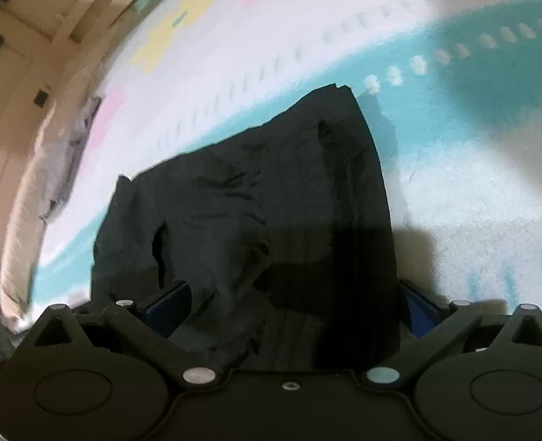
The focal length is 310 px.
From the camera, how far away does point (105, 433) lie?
0.039m

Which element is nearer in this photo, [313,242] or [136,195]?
[313,242]

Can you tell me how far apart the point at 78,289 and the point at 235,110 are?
35.0 cm

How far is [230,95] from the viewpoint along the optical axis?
30.0 centimetres

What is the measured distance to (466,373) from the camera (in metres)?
0.051

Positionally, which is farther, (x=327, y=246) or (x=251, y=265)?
(x=251, y=265)

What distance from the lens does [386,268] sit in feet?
0.457

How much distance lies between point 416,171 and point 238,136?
15.0cm

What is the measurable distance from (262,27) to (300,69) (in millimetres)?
124

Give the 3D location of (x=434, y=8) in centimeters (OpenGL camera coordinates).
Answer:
(12.6, 16.8, -18.0)

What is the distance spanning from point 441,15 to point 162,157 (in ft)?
1.045

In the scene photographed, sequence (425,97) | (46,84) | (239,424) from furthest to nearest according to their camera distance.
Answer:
(46,84)
(425,97)
(239,424)

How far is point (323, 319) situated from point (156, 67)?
1.778 ft

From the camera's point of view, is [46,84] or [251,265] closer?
[251,265]

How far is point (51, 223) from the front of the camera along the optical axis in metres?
0.648

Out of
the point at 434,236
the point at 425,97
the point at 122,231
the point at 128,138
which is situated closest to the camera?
the point at 434,236

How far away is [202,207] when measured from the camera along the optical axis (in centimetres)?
25.6

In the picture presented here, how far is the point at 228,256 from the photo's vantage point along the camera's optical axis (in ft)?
0.676

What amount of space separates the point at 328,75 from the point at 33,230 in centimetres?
86.6

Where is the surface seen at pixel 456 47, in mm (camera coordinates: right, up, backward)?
(124, 118, -161)

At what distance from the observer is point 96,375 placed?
5.3 centimetres

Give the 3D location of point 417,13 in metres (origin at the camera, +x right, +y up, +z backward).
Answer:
(0.114, 0.166, -0.189)

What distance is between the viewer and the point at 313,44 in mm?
249
